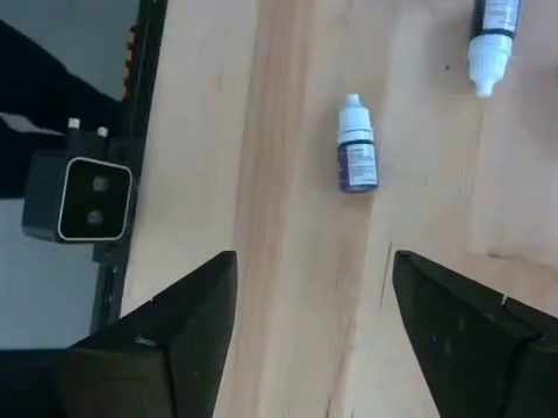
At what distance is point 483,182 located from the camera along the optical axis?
0.176 m

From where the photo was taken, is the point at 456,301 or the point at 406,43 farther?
the point at 406,43

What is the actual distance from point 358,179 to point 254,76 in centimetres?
8.9

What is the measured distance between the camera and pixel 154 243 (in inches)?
9.04

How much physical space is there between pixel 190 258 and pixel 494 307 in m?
0.176

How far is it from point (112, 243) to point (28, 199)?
0.183ft

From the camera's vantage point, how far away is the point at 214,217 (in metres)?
0.218

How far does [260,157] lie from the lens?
0.211 meters

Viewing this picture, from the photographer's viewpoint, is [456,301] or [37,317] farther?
[37,317]

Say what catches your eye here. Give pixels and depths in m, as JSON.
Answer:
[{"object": "purple-labelled bottle", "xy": [356, 157], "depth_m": 0.178}]

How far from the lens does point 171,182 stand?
22.8 centimetres

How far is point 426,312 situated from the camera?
0.090 meters

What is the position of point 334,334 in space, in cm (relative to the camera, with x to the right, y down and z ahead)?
(2.8, 6.5, 19.4)

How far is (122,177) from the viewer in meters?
0.216

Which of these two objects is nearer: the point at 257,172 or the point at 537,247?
the point at 537,247

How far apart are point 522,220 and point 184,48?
20.7cm

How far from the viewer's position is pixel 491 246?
0.174 meters

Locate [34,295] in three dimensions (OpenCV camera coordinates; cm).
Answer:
(-16.3, 5.8, 25.4)
